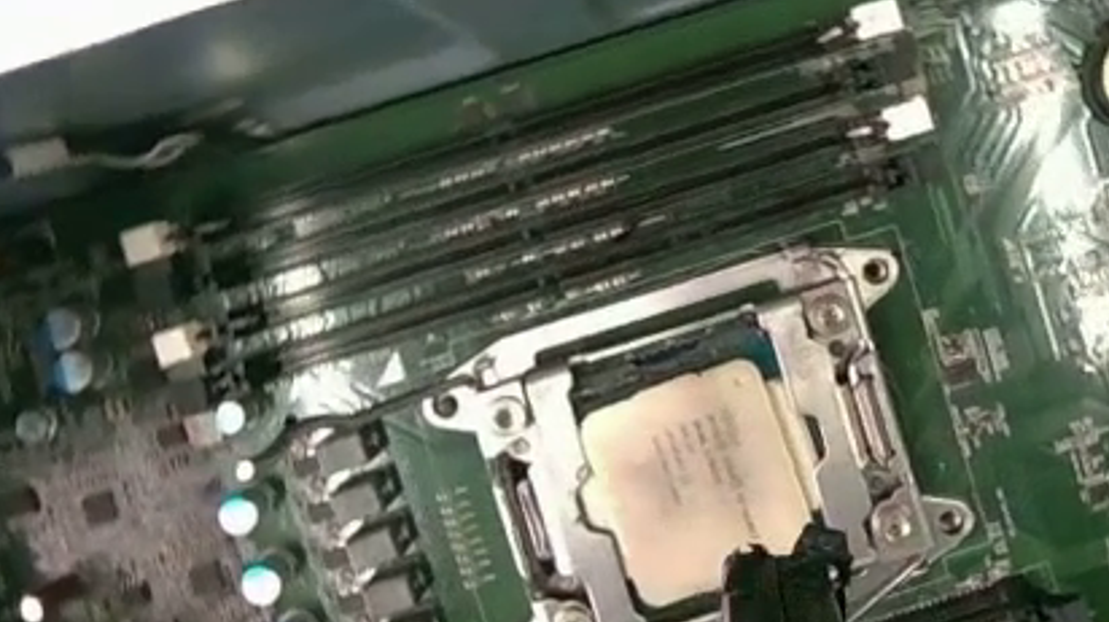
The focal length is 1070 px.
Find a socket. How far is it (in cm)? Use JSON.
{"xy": [693, 451], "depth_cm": 21.8}
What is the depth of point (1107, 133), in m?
0.229
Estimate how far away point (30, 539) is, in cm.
22.2
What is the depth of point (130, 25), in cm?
7.3
